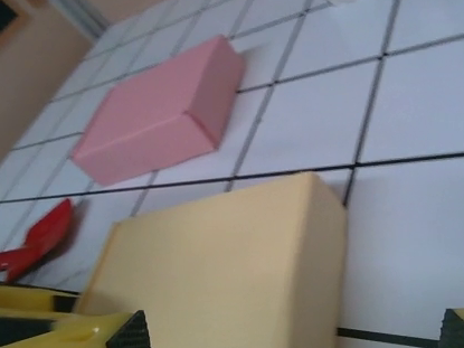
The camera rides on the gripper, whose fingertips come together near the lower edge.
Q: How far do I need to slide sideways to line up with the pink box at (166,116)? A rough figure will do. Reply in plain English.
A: The left-right offset of the pink box at (166,116) with respect to the end effector is 10 centimeters left.
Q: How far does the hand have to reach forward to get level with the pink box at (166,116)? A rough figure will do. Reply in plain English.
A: Looking down the gripper's axis, the fingertips are behind the pink box at (166,116) by 26 centimeters.
